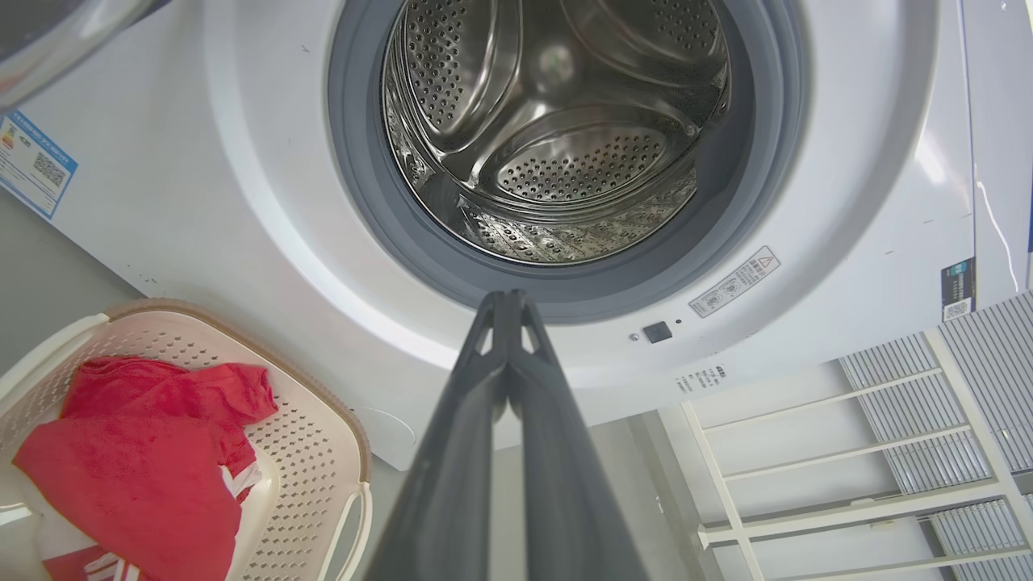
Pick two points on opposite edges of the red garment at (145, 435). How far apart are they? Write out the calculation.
True size ≈ 17.2 cm
Opposite edges: (110, 551), (167, 363)
Size in pixels = sqrt((167 - 110)^2 + (551 - 363)^2) = 196 px
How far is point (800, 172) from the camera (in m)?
0.285
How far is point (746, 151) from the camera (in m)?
0.286
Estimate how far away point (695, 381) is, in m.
0.407
